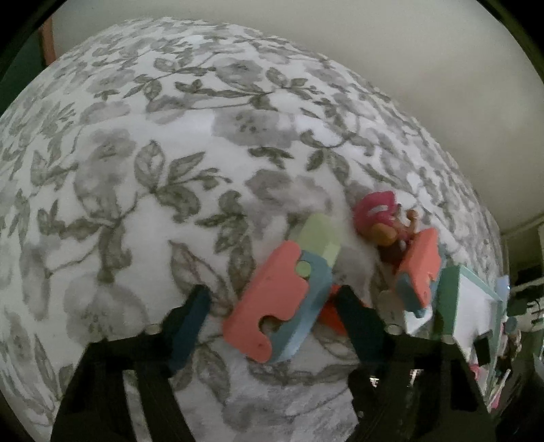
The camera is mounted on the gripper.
The spot at pixel [251, 342] and the spot at pixel [106, 140] differ in depth, and the closer of them is the spot at pixel [251, 342].
The spot at pixel [151, 148] and the spot at pixel [209, 392] differ in depth, and the closer of them is the spot at pixel [209, 392].
The spot at pixel [204, 239] and the spot at pixel [235, 129] differ in depth, and the closer of them is the spot at pixel [204, 239].
The spot at pixel [276, 373] is at a depth of 11 cm.
In the real scene, the spot at pixel [251, 342] and the spot at pixel [106, 140] are separated by 19 cm, point to point.
